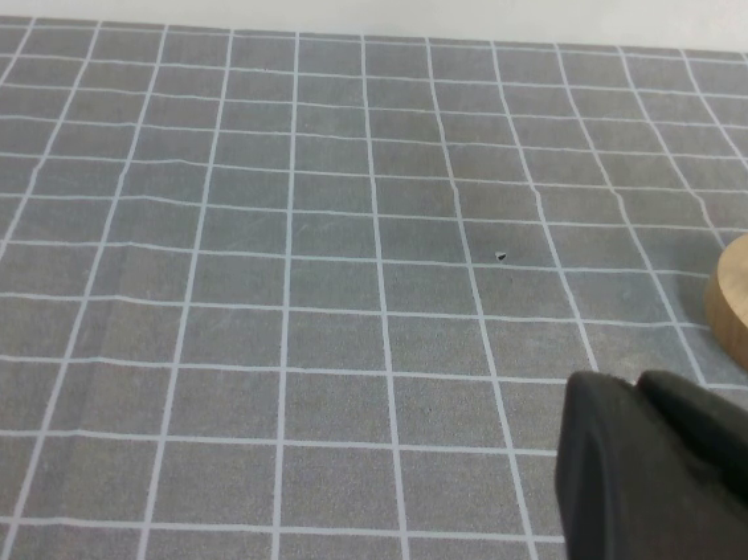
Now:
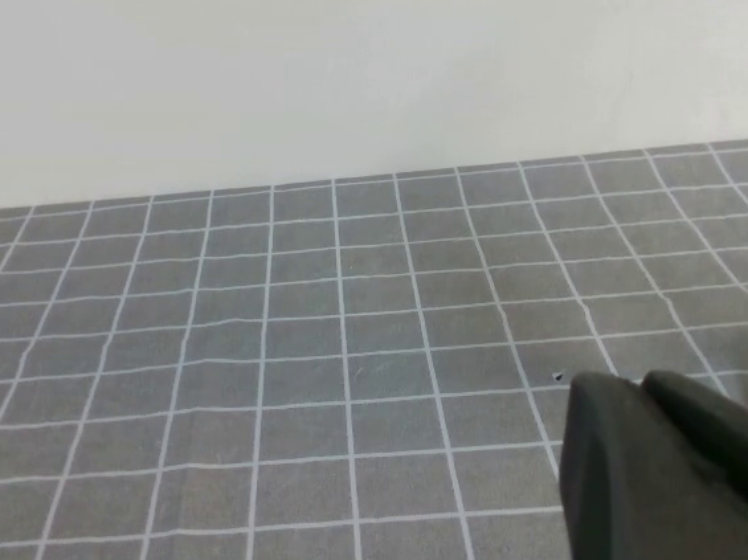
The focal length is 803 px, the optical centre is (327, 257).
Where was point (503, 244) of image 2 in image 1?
[465, 122]
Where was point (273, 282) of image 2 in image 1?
[223, 129]
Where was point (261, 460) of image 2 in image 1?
[193, 301]
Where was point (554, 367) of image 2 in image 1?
[498, 246]
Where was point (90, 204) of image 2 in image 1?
[31, 20]
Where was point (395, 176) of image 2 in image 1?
[363, 38]
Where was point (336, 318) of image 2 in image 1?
[285, 173]
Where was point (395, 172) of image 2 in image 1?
[363, 34]
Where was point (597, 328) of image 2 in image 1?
[546, 215]
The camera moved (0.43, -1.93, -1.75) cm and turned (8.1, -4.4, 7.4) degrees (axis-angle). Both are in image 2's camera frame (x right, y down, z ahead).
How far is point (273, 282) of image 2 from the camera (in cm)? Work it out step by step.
In image 1: (223, 129)
Lens distortion: small
Corrected for the turn = (223, 129) rotated by (-8.1, 4.4, -7.4) degrees = (278, 254)
Disparity in y = 254 − 282 = -28 px
Pixels from centre = 254 − 257 = -3 px
Depth = (focal length × move down − pixels from centre × move ahead) / disparity = (803 × (-1.93) − (-3) × (-1.75)) / (-28) = (-1549.79 − 5.25) / (-28) = -1555.04 / (-28) = 55.5 cm
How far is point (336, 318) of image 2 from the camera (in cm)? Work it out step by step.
In image 1: (285, 173)
Lens distortion: small
Corrected for the turn = (285, 173) rotated by (-8.1, 4.4, -7.4) degrees = (344, 289)
Disparity in y = 289 − 318 = -29 px
Pixels from centre = 289 − 257 = 32 px
Depth = (focal length × move down − pixels from centre × move ahead) / disparity = (803 × (-1.93) − 32 × (-1.75)) / (-29) = (-1549.79 − (-56)) / (-29) = -1493.79 / (-29) = 51.5 cm
